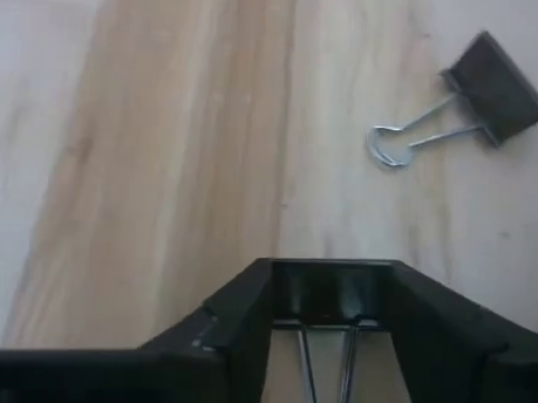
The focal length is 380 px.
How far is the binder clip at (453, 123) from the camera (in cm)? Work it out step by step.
Real span ≈ 4.7 cm
Endpoints: (399, 167), (519, 71)
Span in pixels = √((519 - 399)² + (167 - 71)²) = 154 px
Depth = focal length · real span / span in pixels = 380 · 4.7 / 154 = 11.6 cm
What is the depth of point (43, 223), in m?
0.12
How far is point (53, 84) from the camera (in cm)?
13.6
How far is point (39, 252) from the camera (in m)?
0.12
